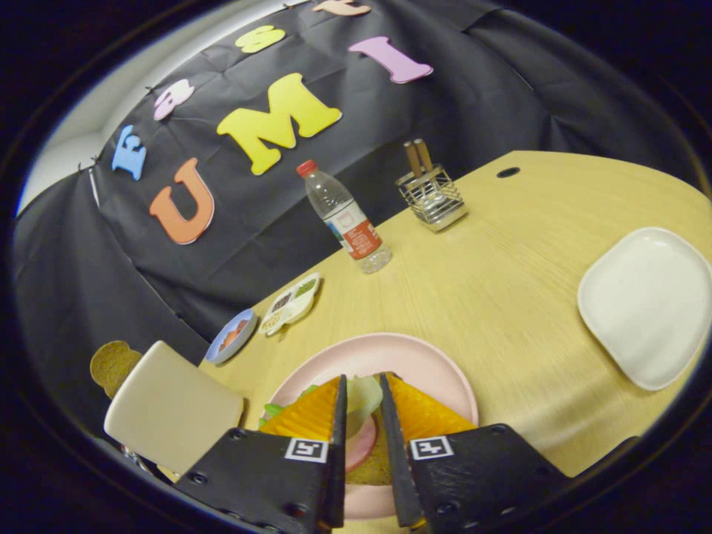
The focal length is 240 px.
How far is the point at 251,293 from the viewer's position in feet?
2.711

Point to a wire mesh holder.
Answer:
(432,197)

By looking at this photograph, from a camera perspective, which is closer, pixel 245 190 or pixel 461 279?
pixel 461 279

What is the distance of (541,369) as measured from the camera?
4.32 inches

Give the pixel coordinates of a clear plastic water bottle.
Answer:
(345, 219)

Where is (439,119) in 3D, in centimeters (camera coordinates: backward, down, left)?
(-58.6, -54.8, -25.8)

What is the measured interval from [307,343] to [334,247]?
18.60 inches

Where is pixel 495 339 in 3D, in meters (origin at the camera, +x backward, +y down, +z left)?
(-0.160, 0.067, -0.112)

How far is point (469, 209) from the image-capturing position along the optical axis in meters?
0.372

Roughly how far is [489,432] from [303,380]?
0.704 ft

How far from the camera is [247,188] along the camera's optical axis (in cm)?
67.9

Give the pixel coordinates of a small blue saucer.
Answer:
(231, 336)

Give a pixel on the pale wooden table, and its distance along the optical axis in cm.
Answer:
(510, 297), 18.2 cm

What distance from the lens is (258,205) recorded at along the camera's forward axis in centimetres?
70.3

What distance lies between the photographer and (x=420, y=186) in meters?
0.344

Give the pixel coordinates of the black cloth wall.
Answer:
(110, 274)

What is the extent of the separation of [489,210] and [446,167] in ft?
1.425

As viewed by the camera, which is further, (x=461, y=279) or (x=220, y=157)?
(x=220, y=157)

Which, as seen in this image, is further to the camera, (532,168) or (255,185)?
(255,185)

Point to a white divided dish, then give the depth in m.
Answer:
(291,302), 0.481 m

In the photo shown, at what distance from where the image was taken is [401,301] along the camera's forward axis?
287 mm

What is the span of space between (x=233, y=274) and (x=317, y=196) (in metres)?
0.607

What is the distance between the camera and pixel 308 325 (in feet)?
1.265
